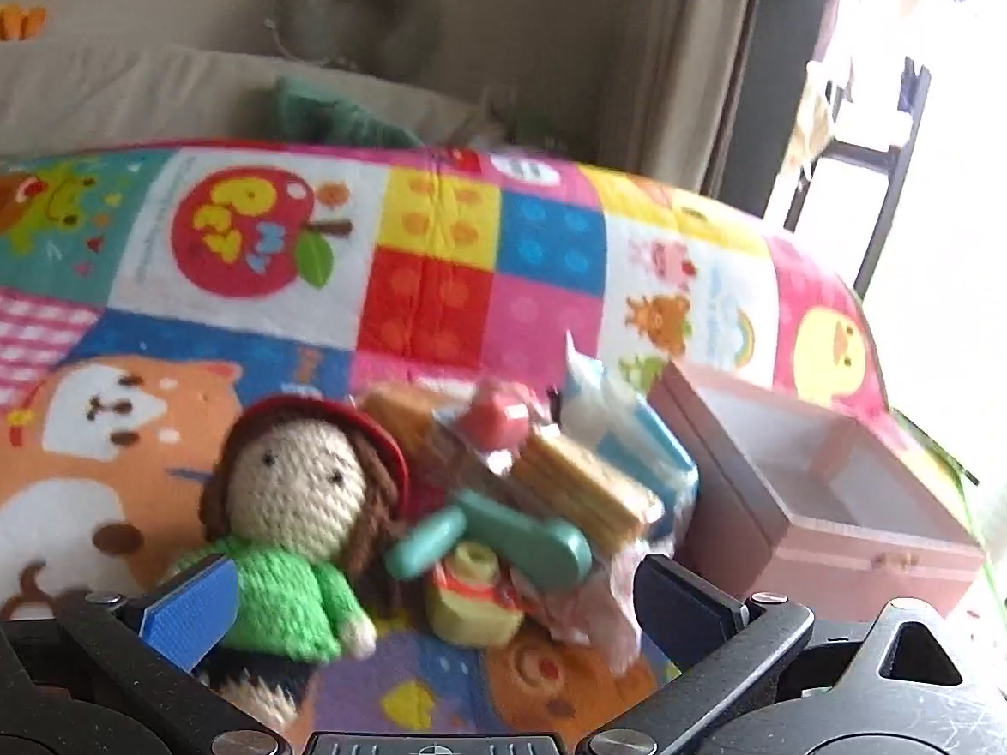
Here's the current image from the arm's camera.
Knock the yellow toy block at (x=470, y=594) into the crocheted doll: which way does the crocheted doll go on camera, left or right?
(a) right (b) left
(b)
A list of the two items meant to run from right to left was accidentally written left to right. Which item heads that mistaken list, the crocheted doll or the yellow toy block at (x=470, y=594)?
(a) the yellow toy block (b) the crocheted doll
(b)
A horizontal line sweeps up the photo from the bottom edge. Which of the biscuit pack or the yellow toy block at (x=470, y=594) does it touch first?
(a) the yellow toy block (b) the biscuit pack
(a)
